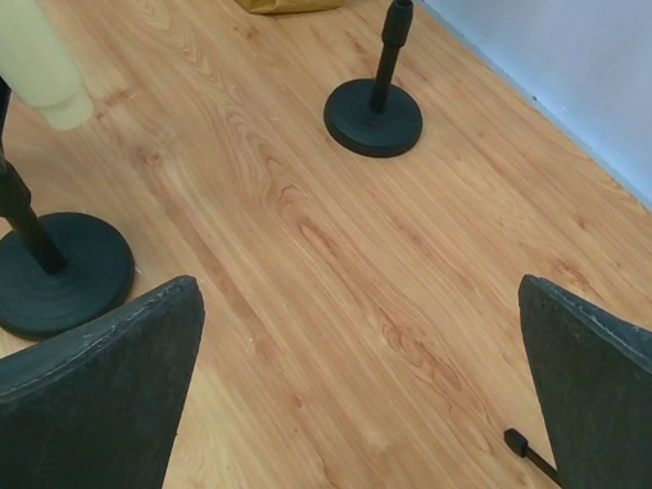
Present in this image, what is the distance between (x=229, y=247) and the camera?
499 mm

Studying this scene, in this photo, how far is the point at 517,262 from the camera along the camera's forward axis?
52.7 cm

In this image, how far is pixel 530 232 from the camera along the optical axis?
1.800 ft

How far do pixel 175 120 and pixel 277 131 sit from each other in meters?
0.105

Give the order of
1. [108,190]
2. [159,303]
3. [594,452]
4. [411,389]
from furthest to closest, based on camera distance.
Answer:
1. [108,190]
2. [411,389]
3. [159,303]
4. [594,452]

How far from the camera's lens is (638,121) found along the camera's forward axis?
58.3cm

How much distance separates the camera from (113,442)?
102mm

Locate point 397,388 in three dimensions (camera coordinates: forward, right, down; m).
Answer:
(0.445, 0.058, 0.116)

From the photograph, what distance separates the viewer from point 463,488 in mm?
409

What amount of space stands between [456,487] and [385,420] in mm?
71

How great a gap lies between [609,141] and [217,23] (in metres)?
0.489

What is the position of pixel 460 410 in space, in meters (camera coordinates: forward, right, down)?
(0.441, 0.109, 0.133)

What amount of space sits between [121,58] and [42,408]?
1.992ft

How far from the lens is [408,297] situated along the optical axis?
1.617 ft

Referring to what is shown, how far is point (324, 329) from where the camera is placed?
46.6 cm

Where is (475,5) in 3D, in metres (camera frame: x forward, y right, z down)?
(0.700, 0.197, -0.314)

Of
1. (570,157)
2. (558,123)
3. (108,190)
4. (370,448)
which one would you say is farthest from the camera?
(558,123)

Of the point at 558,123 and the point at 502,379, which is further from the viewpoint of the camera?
the point at 558,123

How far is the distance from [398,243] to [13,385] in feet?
1.500

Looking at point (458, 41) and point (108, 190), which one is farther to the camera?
point (458, 41)

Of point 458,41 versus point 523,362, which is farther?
point 458,41

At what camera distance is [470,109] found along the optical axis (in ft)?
2.096

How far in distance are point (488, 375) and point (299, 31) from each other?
0.466 meters
